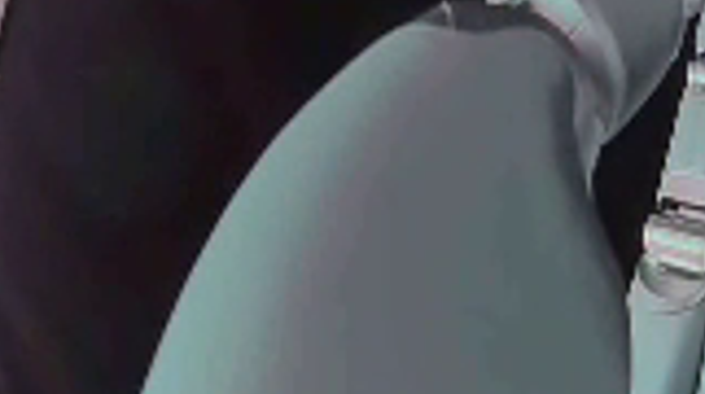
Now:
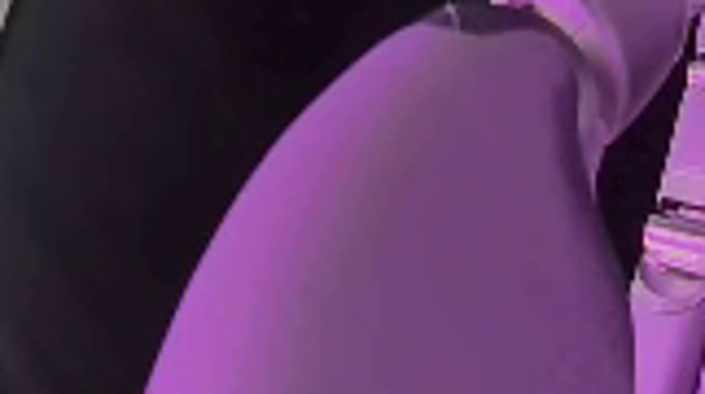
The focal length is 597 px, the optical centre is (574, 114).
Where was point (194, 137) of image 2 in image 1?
[204, 92]
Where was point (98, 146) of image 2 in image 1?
[108, 110]
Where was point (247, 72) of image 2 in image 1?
[254, 22]
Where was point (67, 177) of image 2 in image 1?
[79, 144]
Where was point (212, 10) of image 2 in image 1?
out of view
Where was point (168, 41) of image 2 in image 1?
out of view
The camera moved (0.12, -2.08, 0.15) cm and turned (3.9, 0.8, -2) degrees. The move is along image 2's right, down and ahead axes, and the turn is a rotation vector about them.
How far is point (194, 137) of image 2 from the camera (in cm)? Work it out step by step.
In image 1: (204, 92)
Lens distortion: too large to triangulate
Depth by eye ≈ 80.9 cm
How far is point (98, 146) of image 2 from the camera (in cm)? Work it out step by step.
In image 1: (108, 110)
Lens distortion: too large to triangulate
Depth by eye ≈ 86.2 cm
